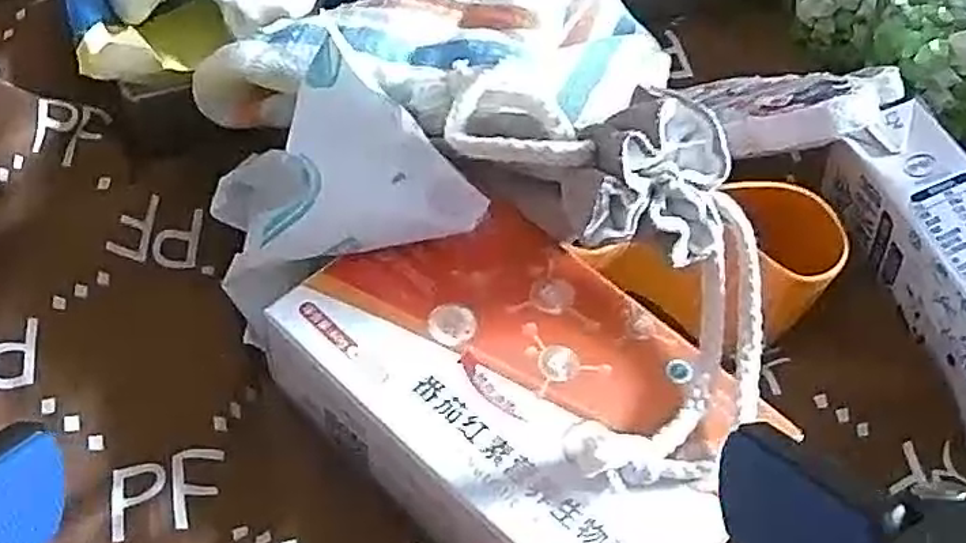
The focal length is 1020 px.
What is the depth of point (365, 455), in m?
0.257
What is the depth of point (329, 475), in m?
0.264
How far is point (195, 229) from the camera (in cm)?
33.7
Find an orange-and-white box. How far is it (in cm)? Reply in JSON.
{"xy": [451, 364], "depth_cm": 25.6}
